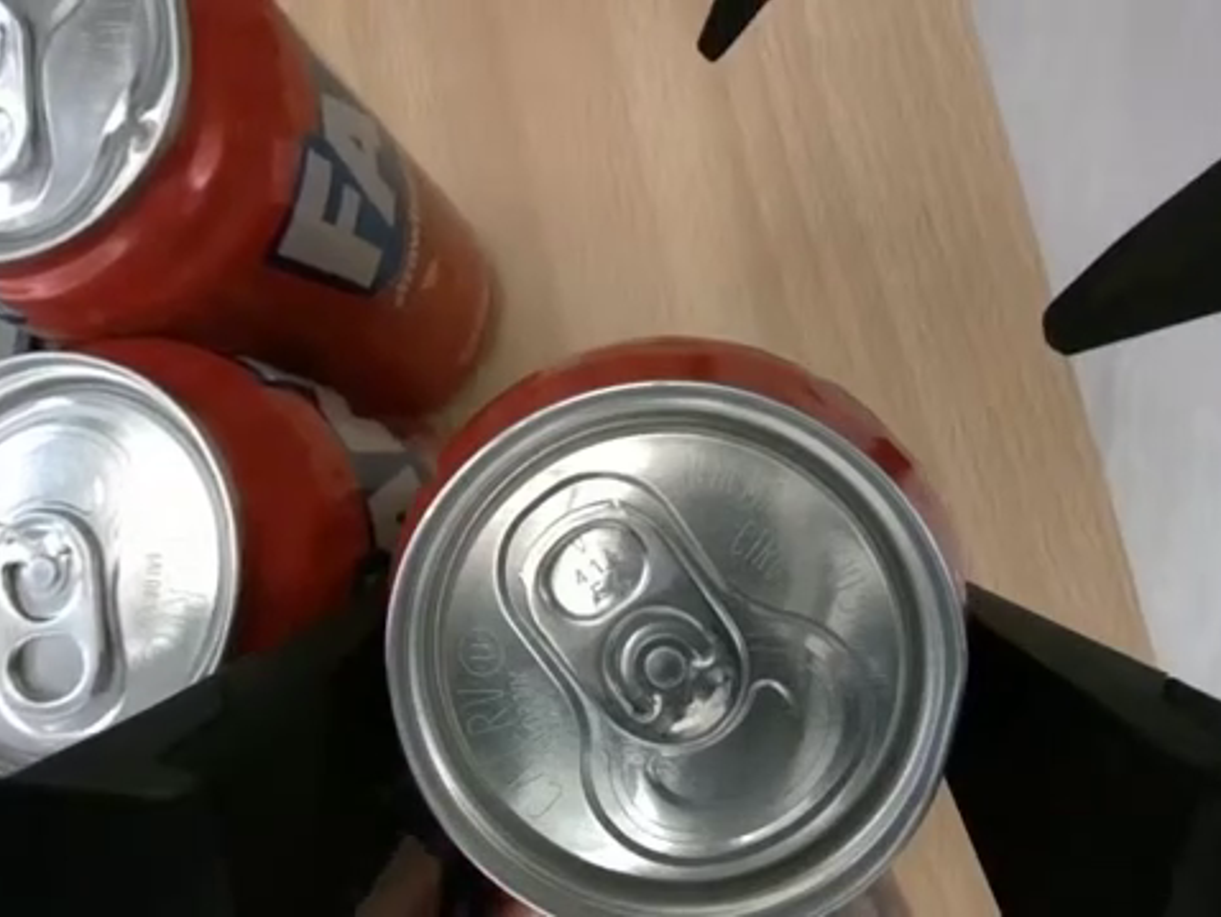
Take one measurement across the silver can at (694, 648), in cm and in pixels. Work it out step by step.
Actual size: about 5.3 cm
Edges: (389, 643), (964, 653)
Size in the image = sqrt((964 - 389)^2 + (653 - 643)^2) = 575 px
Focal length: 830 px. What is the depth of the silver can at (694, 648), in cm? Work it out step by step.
Distance = focal length * actual size / size in the image = 830 * 5.3 / 575 = 7.7 cm
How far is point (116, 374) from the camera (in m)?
0.10
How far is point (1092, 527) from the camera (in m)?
0.19
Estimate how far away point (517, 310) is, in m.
0.22
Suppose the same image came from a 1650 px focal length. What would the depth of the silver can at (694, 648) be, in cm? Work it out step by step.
Distance = focal length * actual size / size in the image = 1650 * 5.3 / 575 = 15.2 cm
